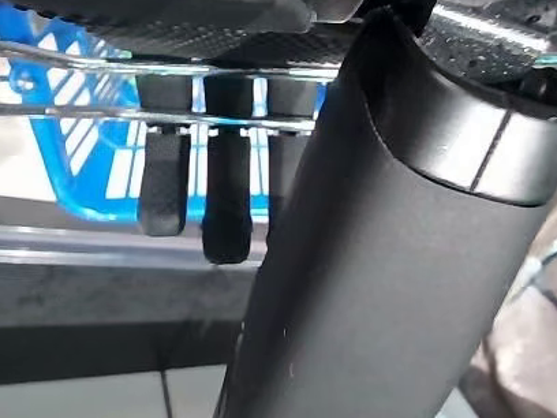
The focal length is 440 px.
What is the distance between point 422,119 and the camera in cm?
6.2

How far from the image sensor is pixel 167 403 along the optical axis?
86.2 centimetres

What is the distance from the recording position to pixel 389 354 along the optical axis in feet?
0.265

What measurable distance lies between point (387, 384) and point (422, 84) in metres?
0.055

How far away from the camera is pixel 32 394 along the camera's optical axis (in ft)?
2.533

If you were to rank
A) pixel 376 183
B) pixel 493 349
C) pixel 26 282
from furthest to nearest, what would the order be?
pixel 493 349, pixel 26 282, pixel 376 183

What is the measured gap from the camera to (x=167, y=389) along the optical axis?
0.878 m

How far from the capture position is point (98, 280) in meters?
0.688

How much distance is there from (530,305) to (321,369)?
1.414 metres

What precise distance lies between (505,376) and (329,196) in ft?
4.774

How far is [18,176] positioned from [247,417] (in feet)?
2.389

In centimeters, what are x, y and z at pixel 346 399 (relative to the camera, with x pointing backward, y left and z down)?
(-8.6, -1.3, 3.5)

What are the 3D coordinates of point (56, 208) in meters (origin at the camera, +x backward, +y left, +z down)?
(-0.725, 0.367, -0.002)

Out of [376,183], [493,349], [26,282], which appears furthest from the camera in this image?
[493,349]

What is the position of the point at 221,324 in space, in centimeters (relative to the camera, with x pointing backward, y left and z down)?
(-86.6, 11.0, 22.0)

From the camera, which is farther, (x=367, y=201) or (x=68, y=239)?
(x=68, y=239)

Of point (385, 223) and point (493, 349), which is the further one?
point (493, 349)

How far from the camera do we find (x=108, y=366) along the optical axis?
32.59 inches

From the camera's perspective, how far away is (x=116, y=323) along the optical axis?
762 mm

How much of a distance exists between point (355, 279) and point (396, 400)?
0.093 feet

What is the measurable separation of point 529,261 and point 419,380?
126.9 cm

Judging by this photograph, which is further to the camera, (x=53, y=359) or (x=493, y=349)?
(x=493, y=349)

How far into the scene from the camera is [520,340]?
1.286 metres
